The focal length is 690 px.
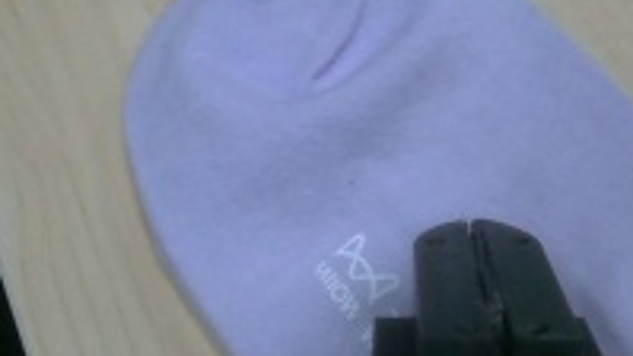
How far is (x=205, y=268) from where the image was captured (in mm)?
119

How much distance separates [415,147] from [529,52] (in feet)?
0.101

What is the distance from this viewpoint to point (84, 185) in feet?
0.421

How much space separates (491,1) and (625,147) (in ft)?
0.130

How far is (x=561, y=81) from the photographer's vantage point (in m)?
0.129

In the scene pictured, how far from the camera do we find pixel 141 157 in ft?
0.427

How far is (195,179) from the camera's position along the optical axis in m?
0.127

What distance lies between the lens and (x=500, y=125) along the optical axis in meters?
0.125

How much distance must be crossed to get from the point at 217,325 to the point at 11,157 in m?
0.050

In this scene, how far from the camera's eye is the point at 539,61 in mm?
131

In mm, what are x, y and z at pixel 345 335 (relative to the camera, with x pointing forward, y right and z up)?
(111, 5, -26)

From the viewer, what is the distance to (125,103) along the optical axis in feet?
0.446

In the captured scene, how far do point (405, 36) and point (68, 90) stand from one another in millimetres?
64

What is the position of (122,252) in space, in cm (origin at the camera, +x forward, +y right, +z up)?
(12.2, -3.2, -1.3)

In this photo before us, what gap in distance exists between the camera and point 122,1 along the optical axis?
14.7 centimetres

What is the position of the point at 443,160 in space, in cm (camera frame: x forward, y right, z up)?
(12.2, 2.3, 0.3)

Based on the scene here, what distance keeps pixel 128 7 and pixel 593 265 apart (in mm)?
102

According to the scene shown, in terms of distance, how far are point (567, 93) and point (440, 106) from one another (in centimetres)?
2.5
